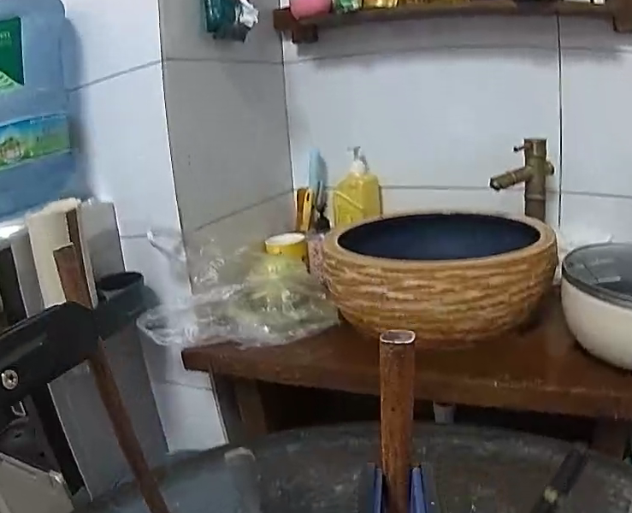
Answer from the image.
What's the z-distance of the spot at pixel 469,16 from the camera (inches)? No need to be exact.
38
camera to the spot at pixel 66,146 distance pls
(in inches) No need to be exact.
34
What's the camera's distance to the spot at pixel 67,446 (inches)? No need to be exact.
33
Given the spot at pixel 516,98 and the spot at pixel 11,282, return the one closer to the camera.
spot at pixel 11,282
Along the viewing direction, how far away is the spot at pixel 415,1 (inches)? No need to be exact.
36
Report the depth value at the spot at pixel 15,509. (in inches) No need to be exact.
38
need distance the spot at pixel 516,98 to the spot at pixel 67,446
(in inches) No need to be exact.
42
